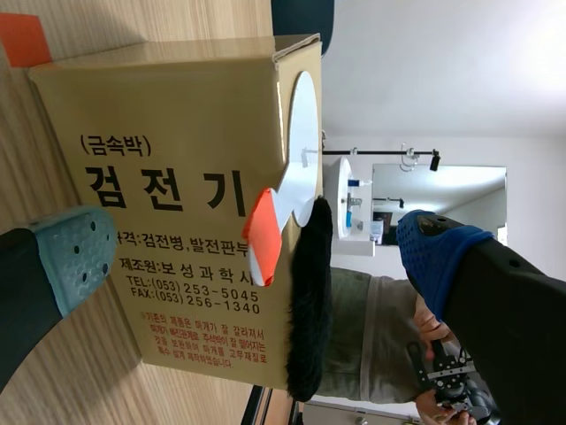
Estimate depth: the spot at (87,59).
0.15 meters
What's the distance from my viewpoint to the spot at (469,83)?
1.74 meters
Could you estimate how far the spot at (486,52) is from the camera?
1.49 meters
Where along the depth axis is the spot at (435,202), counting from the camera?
2.89 meters
